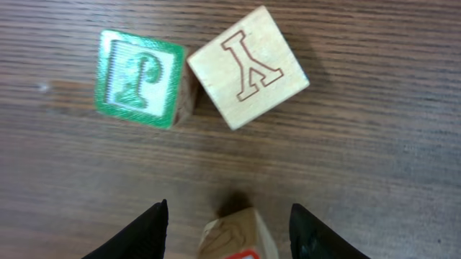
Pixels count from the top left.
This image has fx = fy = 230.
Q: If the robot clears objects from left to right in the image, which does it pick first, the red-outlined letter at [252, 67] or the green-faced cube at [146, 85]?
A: the green-faced cube
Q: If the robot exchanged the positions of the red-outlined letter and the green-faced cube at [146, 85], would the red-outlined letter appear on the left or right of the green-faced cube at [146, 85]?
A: left
